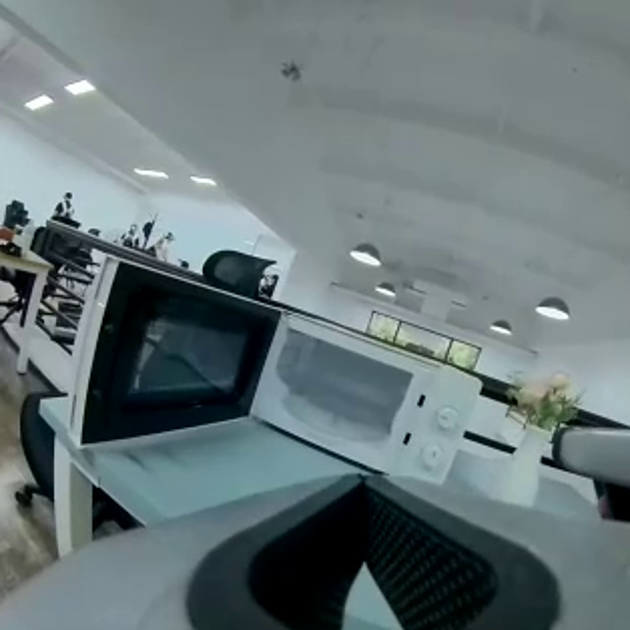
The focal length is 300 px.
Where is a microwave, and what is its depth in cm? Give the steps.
Pixel: (390, 410)
Endpoints: (345, 456), (383, 344)
Size in pixels = sqrt((383 - 345)**2 + (456 - 344)**2) = 118 px
Real size ~ 23.3 cm
Distance = focal length * real size / size in pixels = 300 * 23.3 / 118 = 59.2 cm
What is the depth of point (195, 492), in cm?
32.7
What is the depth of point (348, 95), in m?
2.657
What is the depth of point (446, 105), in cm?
249.2
